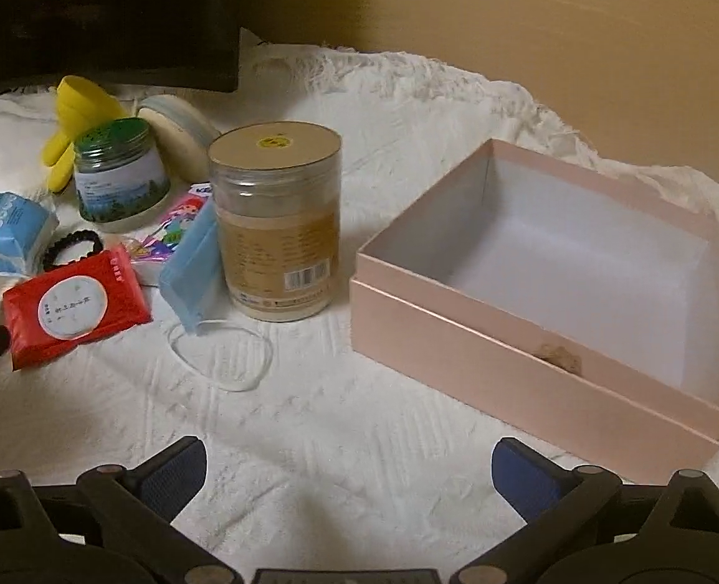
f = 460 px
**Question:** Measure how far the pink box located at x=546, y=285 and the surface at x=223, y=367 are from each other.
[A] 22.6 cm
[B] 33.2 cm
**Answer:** [A] 22.6 cm

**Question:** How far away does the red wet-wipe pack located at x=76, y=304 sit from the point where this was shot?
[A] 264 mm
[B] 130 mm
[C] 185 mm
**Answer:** [A] 264 mm

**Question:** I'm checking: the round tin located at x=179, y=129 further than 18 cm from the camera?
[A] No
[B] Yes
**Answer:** [B] Yes

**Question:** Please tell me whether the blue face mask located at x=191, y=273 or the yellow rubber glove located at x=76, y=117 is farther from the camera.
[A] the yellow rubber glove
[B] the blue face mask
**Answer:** [A] the yellow rubber glove

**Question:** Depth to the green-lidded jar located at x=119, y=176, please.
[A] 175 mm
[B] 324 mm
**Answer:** [B] 324 mm

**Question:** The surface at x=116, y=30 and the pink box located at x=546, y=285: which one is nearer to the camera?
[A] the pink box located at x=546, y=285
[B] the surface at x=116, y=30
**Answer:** [A] the pink box located at x=546, y=285

